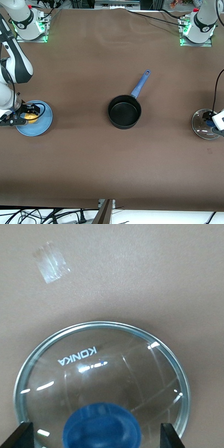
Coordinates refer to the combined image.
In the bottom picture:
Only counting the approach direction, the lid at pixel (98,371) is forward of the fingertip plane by 0.051 meters.
